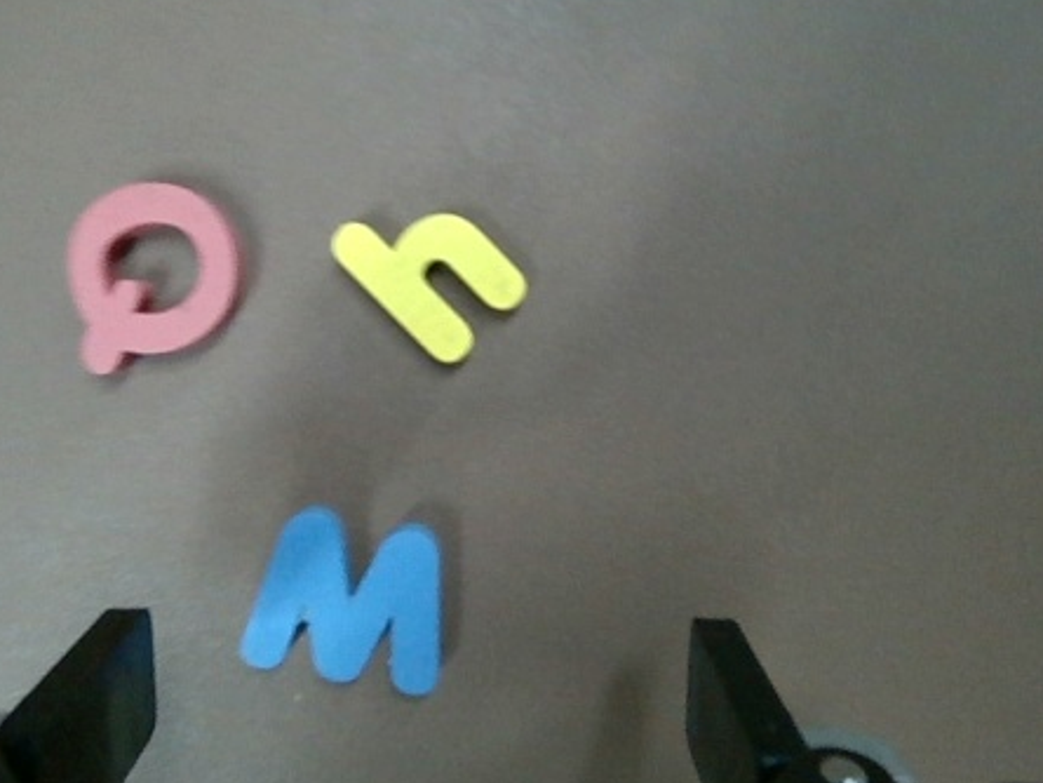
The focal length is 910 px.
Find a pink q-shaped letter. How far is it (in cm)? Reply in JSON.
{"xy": [125, 330], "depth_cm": 17.3}
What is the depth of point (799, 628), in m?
0.182
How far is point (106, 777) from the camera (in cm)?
13.3
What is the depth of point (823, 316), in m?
0.182
